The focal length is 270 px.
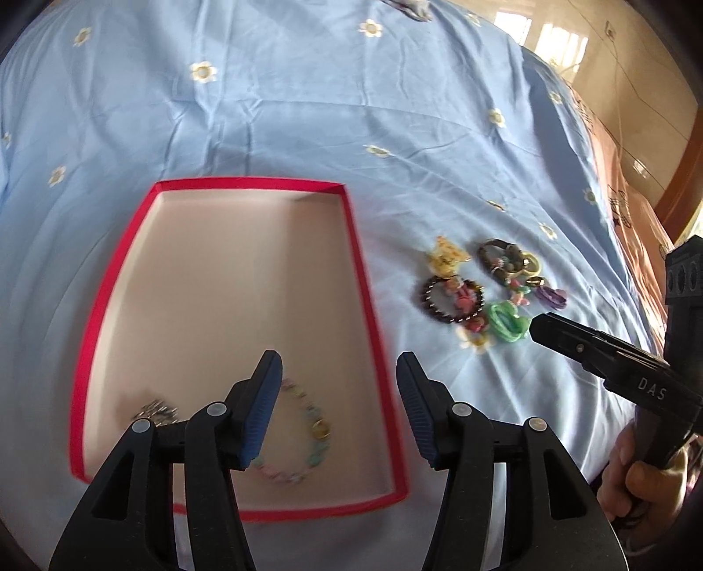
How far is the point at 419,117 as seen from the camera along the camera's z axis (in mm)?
418

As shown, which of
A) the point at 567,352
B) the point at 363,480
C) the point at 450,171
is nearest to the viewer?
the point at 567,352

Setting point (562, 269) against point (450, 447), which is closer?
point (450, 447)

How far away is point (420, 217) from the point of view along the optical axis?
0.987 ft

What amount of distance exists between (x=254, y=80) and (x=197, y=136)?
0.443 ft

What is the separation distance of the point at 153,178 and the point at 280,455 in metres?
0.381

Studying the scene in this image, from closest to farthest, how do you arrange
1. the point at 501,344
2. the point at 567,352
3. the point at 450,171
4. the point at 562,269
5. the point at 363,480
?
the point at 567,352, the point at 363,480, the point at 501,344, the point at 562,269, the point at 450,171

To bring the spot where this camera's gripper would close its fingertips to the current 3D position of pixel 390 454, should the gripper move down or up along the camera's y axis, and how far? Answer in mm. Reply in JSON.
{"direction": "down", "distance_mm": 68}

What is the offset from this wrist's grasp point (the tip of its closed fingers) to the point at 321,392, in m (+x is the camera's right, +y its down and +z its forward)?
(-0.012, 0.034, 0.041)

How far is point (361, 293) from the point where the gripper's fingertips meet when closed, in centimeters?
8.6

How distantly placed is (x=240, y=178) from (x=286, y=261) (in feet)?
0.361

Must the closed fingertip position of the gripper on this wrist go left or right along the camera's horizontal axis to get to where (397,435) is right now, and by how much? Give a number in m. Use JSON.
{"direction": "right", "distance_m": 0.035}

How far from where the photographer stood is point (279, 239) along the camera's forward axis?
0.812 ft

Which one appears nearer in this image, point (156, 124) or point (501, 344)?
point (501, 344)

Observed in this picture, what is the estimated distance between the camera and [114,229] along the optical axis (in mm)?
216

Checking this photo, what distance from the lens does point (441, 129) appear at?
0.425m

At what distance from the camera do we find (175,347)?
0.168 meters

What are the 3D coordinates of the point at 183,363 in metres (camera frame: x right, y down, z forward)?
(-0.109, 0.052, 0.163)

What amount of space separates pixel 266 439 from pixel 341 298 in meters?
0.123

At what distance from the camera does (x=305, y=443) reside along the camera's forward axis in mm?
149

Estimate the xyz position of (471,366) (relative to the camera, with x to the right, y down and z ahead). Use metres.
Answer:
(0.110, 0.064, 0.199)

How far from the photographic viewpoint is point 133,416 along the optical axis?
129mm

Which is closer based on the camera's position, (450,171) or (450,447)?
(450,447)

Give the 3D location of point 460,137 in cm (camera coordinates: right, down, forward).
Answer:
(23.8, -29.8, 43.3)

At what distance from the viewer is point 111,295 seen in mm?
162

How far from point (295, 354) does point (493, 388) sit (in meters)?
0.161

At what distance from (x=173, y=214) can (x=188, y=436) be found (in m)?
0.254
